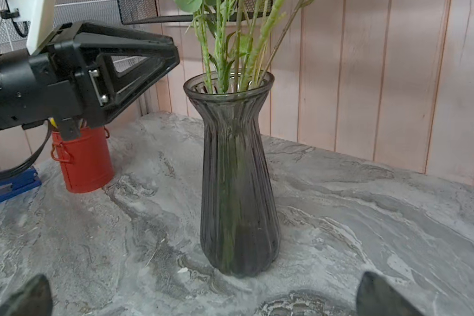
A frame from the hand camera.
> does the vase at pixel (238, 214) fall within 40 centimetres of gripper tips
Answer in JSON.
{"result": true}
